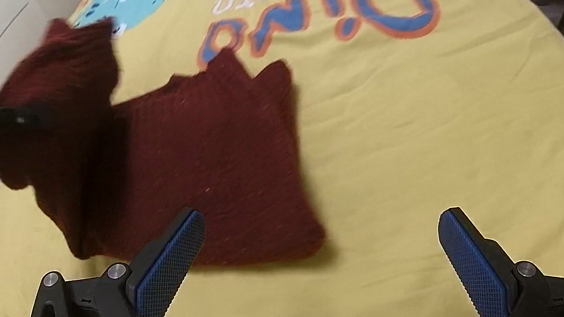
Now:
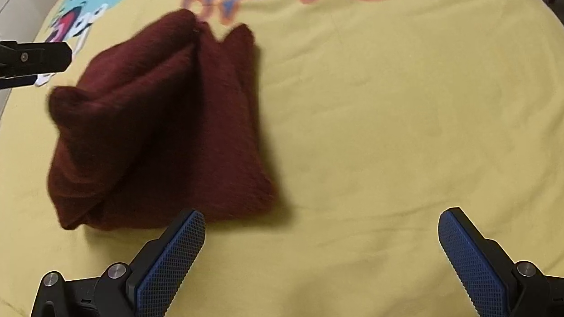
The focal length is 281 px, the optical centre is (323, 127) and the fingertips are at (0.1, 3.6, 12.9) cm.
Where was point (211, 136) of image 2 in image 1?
[252, 176]
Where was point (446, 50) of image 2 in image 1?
[480, 91]
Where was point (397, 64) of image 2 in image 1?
[435, 105]
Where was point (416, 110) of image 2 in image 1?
[455, 152]
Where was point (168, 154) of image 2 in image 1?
[207, 192]
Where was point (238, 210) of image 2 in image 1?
[285, 253]
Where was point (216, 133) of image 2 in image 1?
[258, 174]
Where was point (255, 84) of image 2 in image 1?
[295, 123]
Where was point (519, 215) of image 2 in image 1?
[548, 249]
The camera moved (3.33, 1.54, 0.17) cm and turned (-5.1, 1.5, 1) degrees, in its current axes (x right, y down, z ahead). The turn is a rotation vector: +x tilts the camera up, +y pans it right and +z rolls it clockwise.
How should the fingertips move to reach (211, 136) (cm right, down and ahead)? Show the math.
In image 1: (252, 176)
Lens distortion: too large to triangulate
Estimated depth ≈ 24.8 cm
Right of the camera ≈ -10.5 cm
Down from the camera ≈ 0.8 cm
From the fingertips = (right, down, depth) − fingertips = (-10.5, 0.8, 24.8) − (0.1, 3.6, 12.9) = (-10.6, -2.8, 11.9) cm
If I closed now, would that point be between the fingertips? no
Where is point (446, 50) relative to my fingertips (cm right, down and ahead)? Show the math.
In image 1: (480, 91)
Lens distortion: too large to triangulate
Estimated depth ≈ 27.0 cm
Right of the camera ≈ 13.0 cm
Down from the camera ≈ -8.2 cm
From the fingertips = (right, down, depth) − fingertips = (13.0, -8.2, 27.0) − (0.1, 3.6, 12.9) = (12.9, -11.8, 14.1) cm
If I closed now, would that point be between the fingertips? no
